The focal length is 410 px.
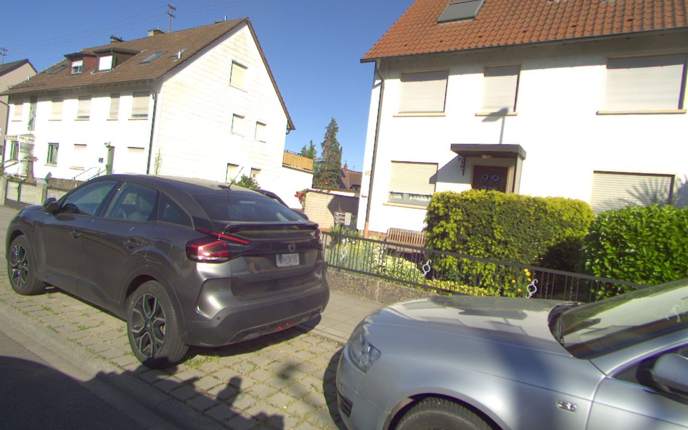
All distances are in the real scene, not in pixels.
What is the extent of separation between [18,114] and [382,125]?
28.3 metres

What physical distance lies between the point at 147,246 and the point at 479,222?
5.03 meters

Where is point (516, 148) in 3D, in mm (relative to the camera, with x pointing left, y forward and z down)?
(-4192, 9798, -1557)

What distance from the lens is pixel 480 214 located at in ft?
21.5

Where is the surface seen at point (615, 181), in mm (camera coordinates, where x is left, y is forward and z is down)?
(-6523, 9677, -766)

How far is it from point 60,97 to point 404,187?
76.8 ft

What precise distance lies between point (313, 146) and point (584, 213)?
154 feet

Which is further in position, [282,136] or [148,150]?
[282,136]

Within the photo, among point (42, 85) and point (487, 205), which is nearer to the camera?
point (487, 205)

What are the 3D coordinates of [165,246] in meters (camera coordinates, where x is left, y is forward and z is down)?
(1.42, 3.29, 0.24)

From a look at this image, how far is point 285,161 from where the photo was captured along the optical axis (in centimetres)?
2721

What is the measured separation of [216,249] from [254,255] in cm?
32

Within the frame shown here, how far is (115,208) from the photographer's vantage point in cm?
396

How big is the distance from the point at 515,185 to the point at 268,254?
8.42 m

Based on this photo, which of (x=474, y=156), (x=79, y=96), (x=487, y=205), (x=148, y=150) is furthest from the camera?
(x=79, y=96)

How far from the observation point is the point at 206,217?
3.31 meters

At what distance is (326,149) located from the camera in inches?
1886

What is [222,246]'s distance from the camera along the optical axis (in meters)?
3.26

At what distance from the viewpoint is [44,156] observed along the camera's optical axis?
25837 mm

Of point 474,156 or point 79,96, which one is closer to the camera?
point 474,156

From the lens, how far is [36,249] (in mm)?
4549

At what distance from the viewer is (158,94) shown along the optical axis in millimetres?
19579

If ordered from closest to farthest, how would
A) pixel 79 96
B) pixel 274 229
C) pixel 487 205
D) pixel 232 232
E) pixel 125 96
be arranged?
pixel 232 232, pixel 274 229, pixel 487 205, pixel 125 96, pixel 79 96
